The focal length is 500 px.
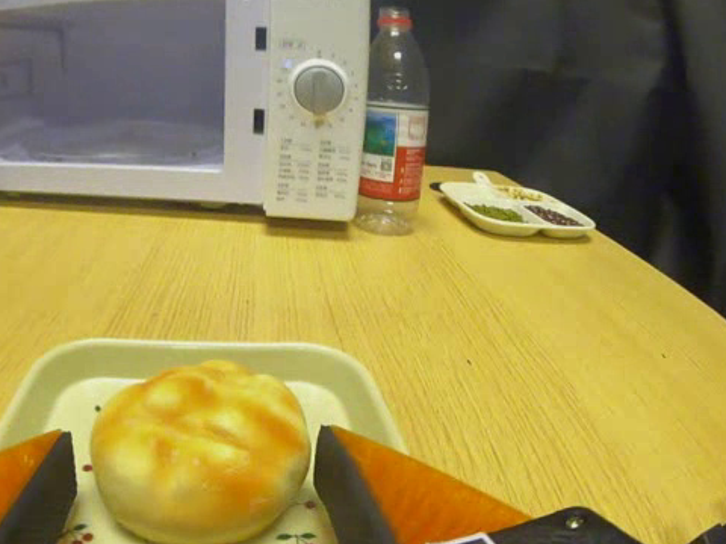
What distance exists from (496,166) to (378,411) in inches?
27.52

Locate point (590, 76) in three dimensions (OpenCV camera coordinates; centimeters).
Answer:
(42.0, -35.6, 72.5)

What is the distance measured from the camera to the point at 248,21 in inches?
13.52

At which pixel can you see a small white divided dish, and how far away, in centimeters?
(516, 209), 52.8 centimeters

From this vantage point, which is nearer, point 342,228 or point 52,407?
point 52,407

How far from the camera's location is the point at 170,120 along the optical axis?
42.8cm

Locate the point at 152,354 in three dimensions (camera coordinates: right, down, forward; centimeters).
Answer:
(-9.1, 4.3, 20.2)

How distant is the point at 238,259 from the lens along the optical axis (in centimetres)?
35.2

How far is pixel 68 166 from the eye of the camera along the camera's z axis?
0.381m

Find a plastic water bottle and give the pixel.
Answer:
(395, 123)

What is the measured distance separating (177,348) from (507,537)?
168 mm

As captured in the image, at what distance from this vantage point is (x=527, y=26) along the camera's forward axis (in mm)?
692

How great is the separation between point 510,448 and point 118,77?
470mm

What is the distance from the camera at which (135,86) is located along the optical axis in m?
0.407

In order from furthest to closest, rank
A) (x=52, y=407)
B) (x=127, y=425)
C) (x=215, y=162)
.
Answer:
(x=215, y=162) → (x=52, y=407) → (x=127, y=425)

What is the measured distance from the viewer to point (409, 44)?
0.387 metres

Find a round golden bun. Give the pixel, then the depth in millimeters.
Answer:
(200, 451), 121 millimeters

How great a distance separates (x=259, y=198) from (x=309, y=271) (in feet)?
0.371

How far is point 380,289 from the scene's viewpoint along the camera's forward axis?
0.335 meters

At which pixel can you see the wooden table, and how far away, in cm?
(552, 346), 29.3 cm

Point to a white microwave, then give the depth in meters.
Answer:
(159, 89), 0.409 meters

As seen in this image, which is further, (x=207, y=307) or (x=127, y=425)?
(x=207, y=307)
